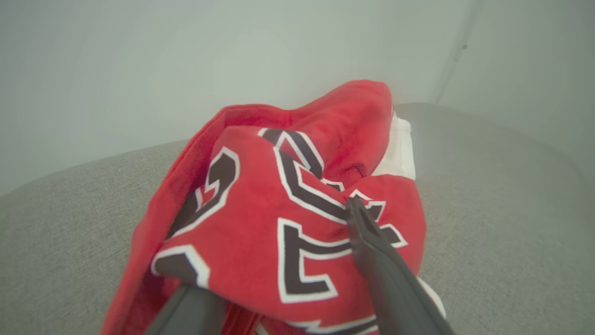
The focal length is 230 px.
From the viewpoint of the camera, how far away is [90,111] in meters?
0.330

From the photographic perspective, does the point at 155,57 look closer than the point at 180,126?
Yes

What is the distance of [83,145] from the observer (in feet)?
1.141

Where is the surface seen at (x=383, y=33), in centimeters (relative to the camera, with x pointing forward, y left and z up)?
(58.6, -22.5, 39.6)

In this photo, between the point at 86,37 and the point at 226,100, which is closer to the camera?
the point at 86,37

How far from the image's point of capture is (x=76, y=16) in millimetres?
262

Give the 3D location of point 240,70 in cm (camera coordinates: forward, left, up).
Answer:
(44.5, 11.0, 22.5)

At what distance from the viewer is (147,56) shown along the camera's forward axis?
1.108 feet

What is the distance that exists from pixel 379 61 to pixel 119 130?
64.9 centimetres

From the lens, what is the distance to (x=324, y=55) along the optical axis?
542mm

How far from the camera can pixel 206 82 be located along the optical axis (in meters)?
0.418

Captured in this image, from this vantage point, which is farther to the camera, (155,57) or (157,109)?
(157,109)

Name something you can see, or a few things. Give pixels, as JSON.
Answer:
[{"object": "grey seat", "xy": [488, 223]}]

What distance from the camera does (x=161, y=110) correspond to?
394mm

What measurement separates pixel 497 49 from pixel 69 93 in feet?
3.201

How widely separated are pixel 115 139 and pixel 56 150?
7.6 cm

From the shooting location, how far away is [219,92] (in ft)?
1.459

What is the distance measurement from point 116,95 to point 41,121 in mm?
101
